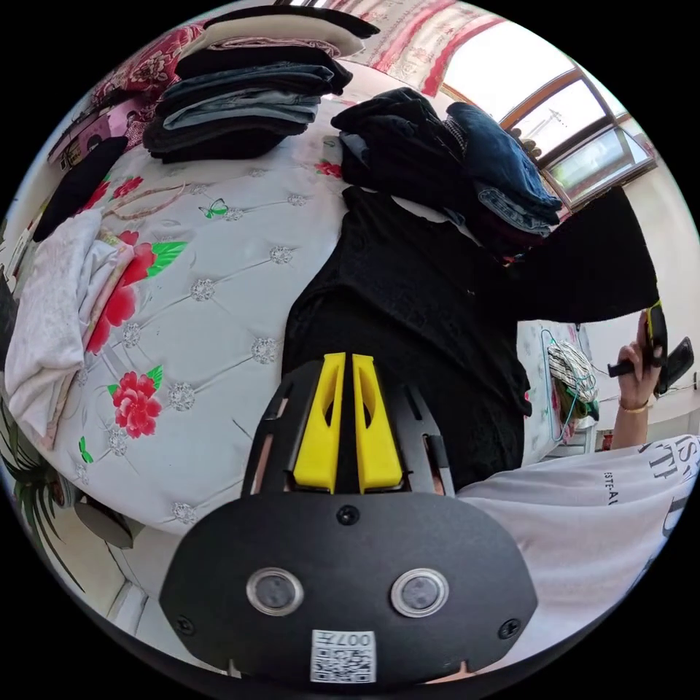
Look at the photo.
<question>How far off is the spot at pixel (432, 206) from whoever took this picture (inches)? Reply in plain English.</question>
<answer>From where the picture was taken, the spot at pixel (432, 206) is about 18.0 in away.</answer>
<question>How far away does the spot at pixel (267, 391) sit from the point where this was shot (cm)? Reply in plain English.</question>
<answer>The range from the camera to the spot at pixel (267, 391) is 23.4 cm.</answer>
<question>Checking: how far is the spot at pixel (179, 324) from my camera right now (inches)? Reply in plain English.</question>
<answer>The estimated depth of the spot at pixel (179, 324) from the camera is 8.1 in.</answer>
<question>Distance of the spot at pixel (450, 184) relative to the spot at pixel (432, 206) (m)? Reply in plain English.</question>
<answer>The Euclidean distance from the spot at pixel (432, 206) to the spot at pixel (450, 184) measures 0.092 m.</answer>
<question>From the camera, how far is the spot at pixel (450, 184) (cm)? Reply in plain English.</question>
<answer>Along the camera's viewing axis, the spot at pixel (450, 184) is 36.8 cm out.</answer>
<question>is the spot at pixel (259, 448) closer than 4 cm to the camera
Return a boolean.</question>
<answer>False</answer>
